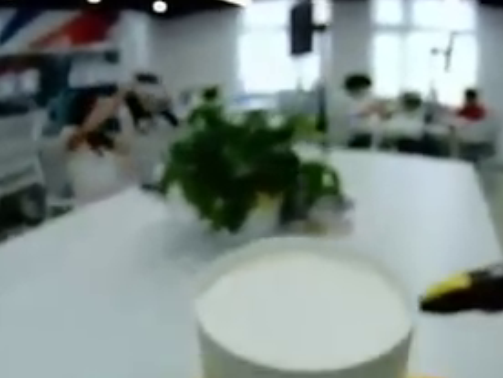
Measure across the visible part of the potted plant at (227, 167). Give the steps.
Real size: about 38.7 cm
Edge pixels: (166, 155), (341, 190)
Size in the image = sqrt((341 - 166)^2 + (190 - 155)^2) = 178 px
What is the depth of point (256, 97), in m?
5.86
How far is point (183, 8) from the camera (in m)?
5.80
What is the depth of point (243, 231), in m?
0.83
